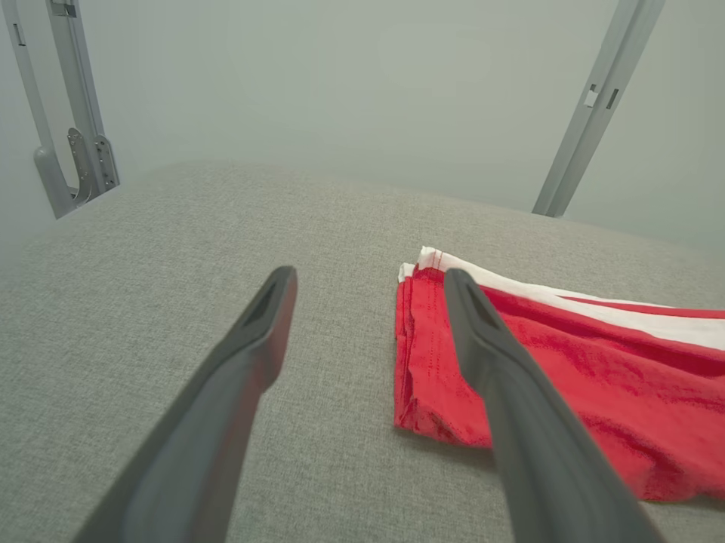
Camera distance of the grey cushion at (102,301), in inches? 9.8 in.
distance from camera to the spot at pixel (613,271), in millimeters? 356 mm.
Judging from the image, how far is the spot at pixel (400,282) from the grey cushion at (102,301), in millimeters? 214 mm.
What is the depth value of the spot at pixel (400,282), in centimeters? 29.2 cm.
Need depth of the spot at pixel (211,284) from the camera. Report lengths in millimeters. 271 mm.
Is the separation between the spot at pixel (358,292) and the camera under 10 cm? No.
